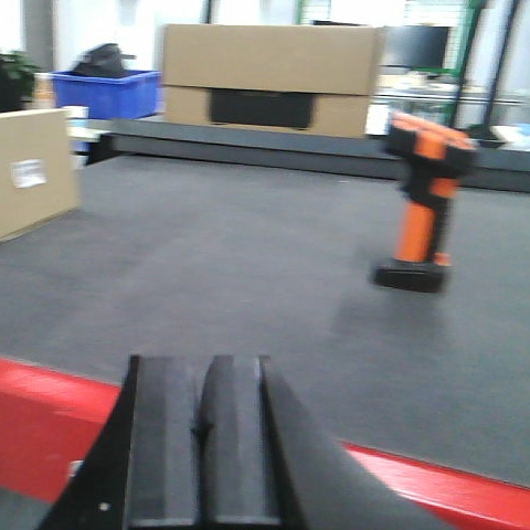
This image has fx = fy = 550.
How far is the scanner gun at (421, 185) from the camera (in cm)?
55.6
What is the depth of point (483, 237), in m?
0.762
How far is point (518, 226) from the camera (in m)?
0.815
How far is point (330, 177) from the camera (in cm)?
111.9
